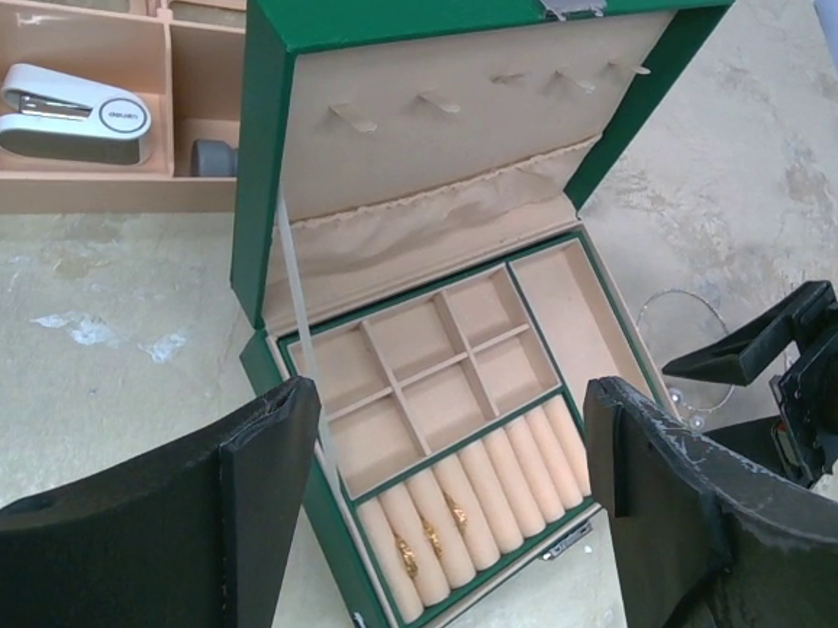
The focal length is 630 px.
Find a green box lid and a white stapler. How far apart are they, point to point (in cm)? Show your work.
Green box lid: pixel (377, 26), depth: about 18.9 cm
White stapler: pixel (79, 121), depth: about 29.9 cm
Gap across the image: about 16.5 cm
Depth gap = 29.9 - 18.9 = 11.0 cm
Straight-line distance = sqrt(gap across the image^2 + depth gap^2) = sqrt(16.5^2 + 11.0^2) = 19.8 cm
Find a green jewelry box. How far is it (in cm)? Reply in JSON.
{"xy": [454, 92], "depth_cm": 26.5}
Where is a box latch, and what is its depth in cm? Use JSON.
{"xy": [579, 3], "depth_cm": 23.1}
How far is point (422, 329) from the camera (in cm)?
36.3
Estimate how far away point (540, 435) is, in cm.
36.5
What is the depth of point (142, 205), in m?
0.340
